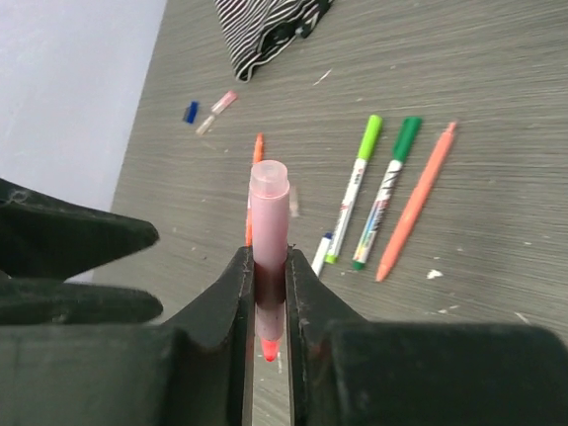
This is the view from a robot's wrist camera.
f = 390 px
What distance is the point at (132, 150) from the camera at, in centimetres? Roughly 68.4 centimetres
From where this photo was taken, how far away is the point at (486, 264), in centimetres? Roughly 28.3 centimetres
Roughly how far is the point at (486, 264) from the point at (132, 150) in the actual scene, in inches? Roughly 23.5 inches
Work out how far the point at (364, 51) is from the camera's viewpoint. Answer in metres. Roughly 0.394 metres
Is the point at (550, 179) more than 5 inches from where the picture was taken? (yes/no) Yes
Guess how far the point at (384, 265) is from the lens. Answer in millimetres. Roughly 324 millimetres
